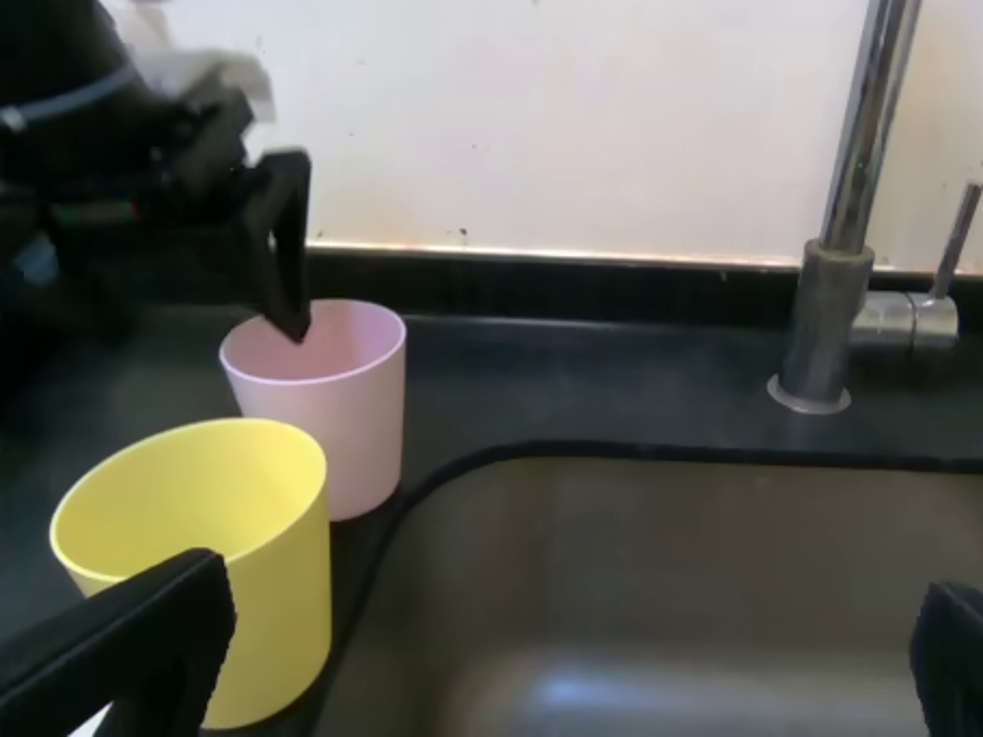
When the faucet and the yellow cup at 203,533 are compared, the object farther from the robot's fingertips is the faucet.
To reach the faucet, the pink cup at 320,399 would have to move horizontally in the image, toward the right.
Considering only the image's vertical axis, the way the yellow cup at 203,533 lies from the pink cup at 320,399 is down.
